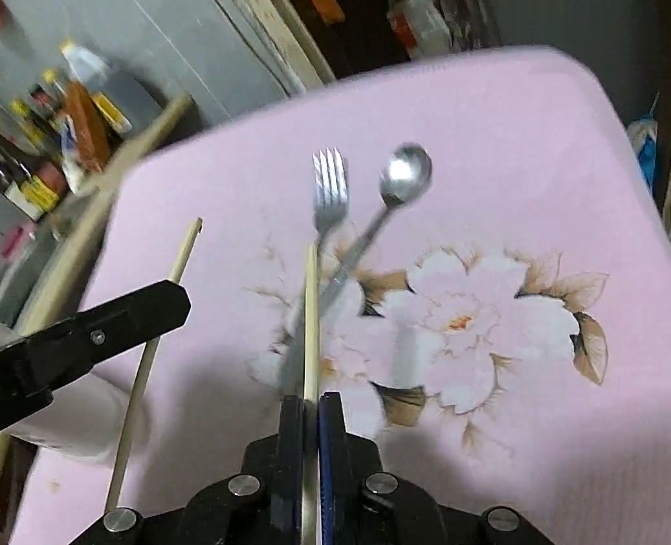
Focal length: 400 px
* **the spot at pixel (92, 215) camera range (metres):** 0.54
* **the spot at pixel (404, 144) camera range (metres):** 0.29
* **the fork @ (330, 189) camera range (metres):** 0.30
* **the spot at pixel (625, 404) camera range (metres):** 0.13
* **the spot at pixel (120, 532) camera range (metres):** 0.06
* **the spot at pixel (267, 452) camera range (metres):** 0.09
